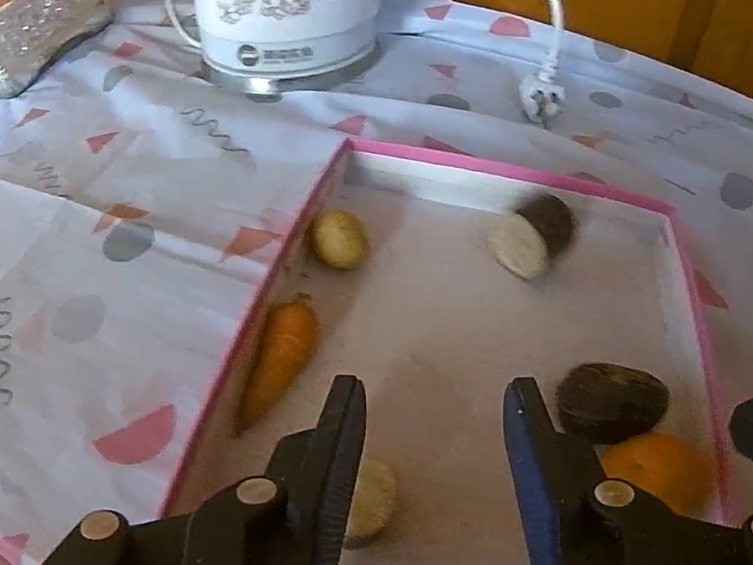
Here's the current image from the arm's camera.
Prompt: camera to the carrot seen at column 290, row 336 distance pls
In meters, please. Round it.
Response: Close to 0.20 m.

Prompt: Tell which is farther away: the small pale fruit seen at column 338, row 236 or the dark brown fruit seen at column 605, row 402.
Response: The small pale fruit is the farther one.

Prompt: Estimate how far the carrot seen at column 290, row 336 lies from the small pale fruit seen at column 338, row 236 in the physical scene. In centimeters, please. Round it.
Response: ~6 cm

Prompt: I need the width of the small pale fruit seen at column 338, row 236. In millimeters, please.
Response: It measures about 26 mm.

